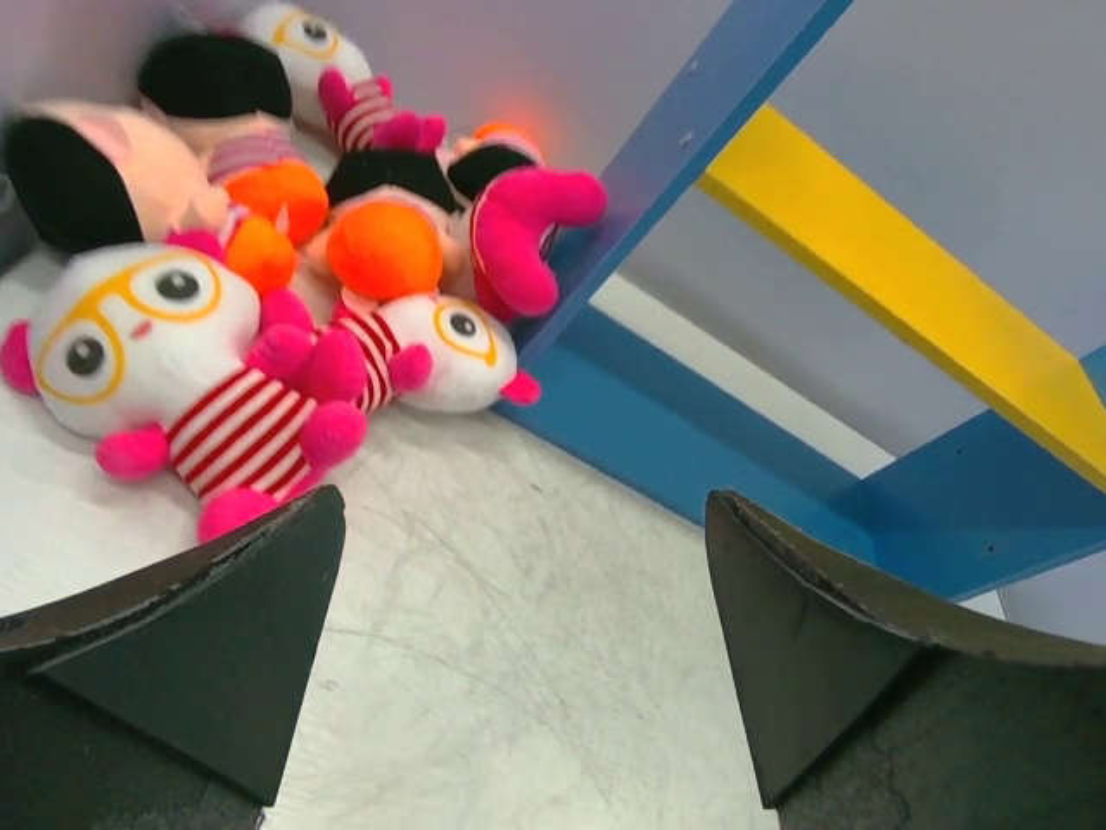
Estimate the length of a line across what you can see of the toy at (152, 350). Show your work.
Real size ≈ 17.7 cm
Endpoints: (57, 282), (324, 473)
Size in pixels = √((324 − 57)² + (473 − 282)²) = 328 px
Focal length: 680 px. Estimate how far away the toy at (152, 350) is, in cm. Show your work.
Distance = focal length × real size / size in pixels = 680 × 17.7 / 328 = 36.7 cm
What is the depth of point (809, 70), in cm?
65.2
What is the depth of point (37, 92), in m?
0.401
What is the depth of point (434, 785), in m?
0.402
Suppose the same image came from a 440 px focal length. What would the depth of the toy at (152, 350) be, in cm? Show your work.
Distance = focal length × real size / size in pixels = 440 × 17.7 / 328 = 23.7 cm
